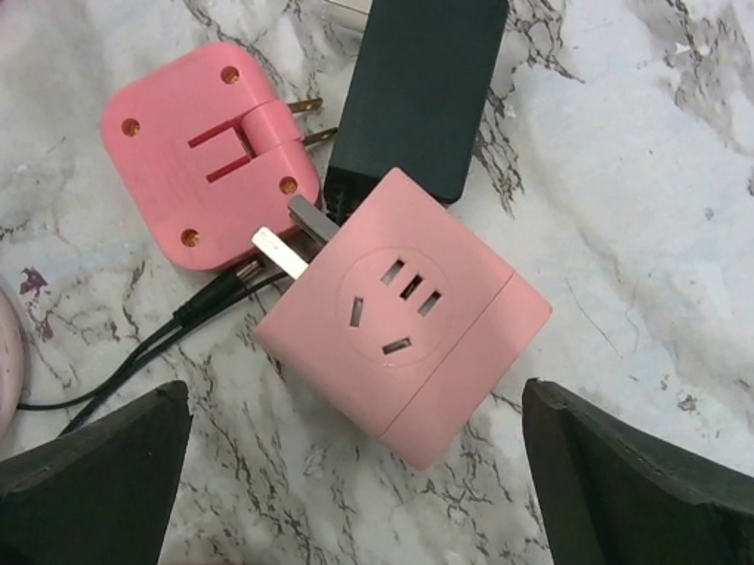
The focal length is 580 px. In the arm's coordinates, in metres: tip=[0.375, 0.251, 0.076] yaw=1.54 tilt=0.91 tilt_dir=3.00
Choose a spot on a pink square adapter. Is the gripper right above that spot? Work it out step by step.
Pink square adapter: pixel (404, 323)
Going straight down, the gripper lands at: (358, 396)
Offset right in the image ~ 0.012 m
Offset up in the image ~ 0.018 m
Image right, in the arm's axes = (cos(yaw), sin(yaw)) = (cos(1.54), sin(1.54)) = (0.031, 1.000)
Image up, in the arm's axes = (-sin(yaw), cos(yaw)) = (-1.000, 0.031)
Move = offset right * image right + offset up * image up = 0.012 * (0.031, 1.000) + 0.018 * (-1.000, 0.031) = (-0.018, 0.013) m
Target = tip + move = (0.375, 0.251) + (-0.018, 0.013) = (0.357, 0.264) m
Distance to move = sqrt((-0.018)**2 + 0.013**2) = 0.022 m
Lined up (within 0.02 m)? 0.022 >= 0.02, so no
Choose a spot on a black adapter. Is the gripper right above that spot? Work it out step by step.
Black adapter: pixel (414, 105)
Going straight down, the gripper lands at: (358, 396)
Offset right in the image ~ 0.021 m
Offset up in the image ~ 0.088 m
Image right, in the arm's axes = (cos(yaw), sin(yaw)) = (cos(1.54), sin(1.54)) = (0.031, 1.000)
Image up, in the arm's axes = (-sin(yaw), cos(yaw)) = (-1.000, 0.031)
Move = offset right * image right + offset up * image up = 0.021 * (0.031, 1.000) + 0.088 * (-1.000, 0.031) = (-0.087, 0.024) m
Target = tip + move = (0.375, 0.251) + (-0.087, 0.024) = (0.288, 0.275) m
Distance to move = sqrt((-0.087)**2 + 0.024**2) = 0.090 m
Lined up (within 0.02 m)? 0.090 >= 0.02, so no
